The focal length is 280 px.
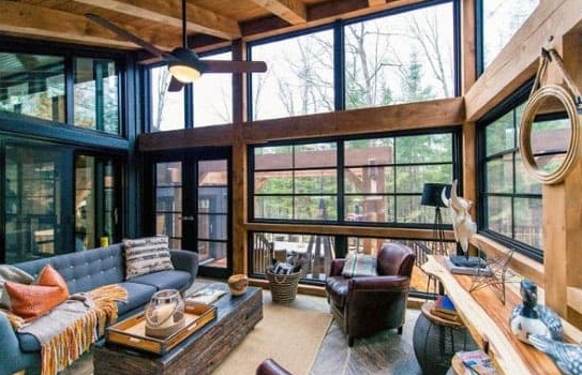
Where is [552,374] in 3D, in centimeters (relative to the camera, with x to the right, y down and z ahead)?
(95, 68, 100)

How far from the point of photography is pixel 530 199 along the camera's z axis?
1987mm

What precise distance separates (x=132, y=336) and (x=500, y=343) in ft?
6.74

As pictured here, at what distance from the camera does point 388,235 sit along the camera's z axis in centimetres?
348

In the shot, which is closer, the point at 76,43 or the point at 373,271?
the point at 373,271

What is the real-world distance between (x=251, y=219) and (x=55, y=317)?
2509mm

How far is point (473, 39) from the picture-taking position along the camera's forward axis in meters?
2.98

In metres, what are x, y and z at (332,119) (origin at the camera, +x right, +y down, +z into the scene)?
(0.56, -0.90, 3.69)

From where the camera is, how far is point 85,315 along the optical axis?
2357 millimetres

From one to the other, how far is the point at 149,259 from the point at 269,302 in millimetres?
1557

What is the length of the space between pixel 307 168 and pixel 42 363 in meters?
3.18

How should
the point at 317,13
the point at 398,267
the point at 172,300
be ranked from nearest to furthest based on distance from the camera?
the point at 172,300 < the point at 398,267 < the point at 317,13

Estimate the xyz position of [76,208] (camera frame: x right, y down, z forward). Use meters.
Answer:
(-3.23, 0.31, 4.42)

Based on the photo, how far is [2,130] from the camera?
3613 mm

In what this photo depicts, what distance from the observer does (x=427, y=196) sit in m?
2.68

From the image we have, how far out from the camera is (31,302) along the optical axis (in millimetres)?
2202

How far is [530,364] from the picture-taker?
3.46ft

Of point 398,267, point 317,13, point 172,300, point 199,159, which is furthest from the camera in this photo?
point 199,159

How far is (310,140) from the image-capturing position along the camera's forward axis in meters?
4.01

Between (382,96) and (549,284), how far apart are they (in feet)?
9.00

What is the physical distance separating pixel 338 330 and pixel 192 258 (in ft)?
6.51

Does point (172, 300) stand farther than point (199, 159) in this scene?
No

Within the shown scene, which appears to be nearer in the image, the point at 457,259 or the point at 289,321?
the point at 457,259
